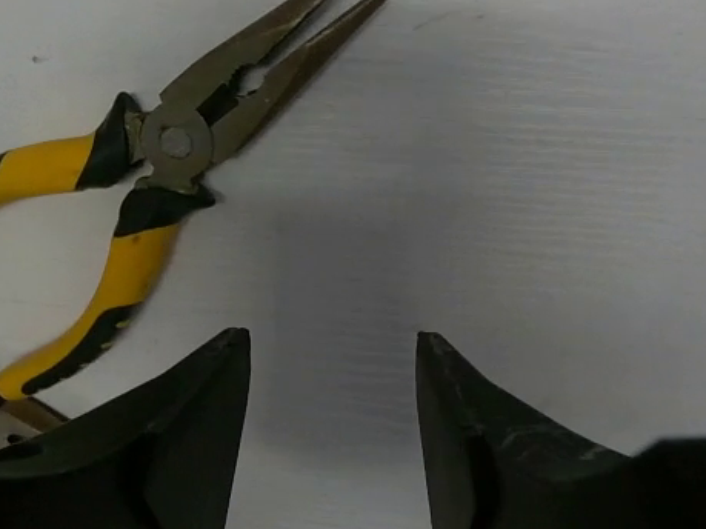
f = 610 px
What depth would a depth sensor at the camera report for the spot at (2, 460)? 2.8 inches
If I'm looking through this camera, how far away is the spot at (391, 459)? 7.8 inches
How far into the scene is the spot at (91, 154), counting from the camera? 5.9 inches
